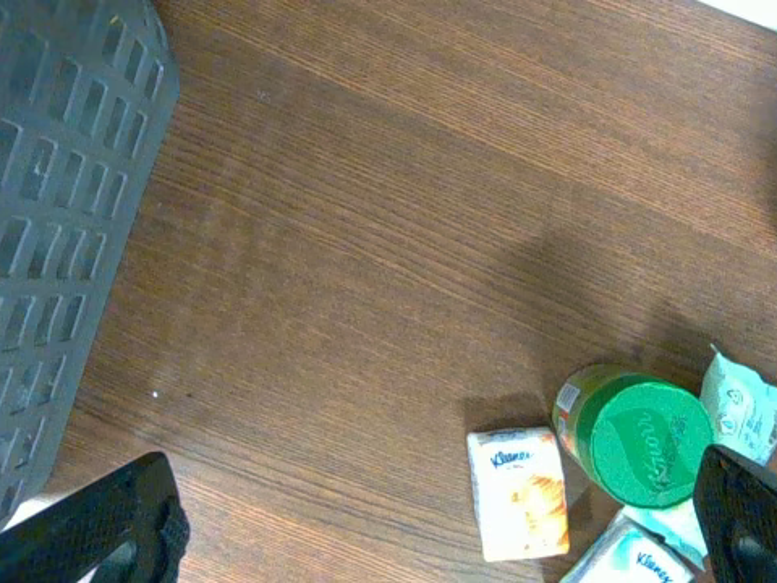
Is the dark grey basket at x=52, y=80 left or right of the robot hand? left
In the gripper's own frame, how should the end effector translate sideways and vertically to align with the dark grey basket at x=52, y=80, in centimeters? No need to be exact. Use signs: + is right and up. [-17, 6]
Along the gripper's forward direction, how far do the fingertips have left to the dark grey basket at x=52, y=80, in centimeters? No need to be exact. 17
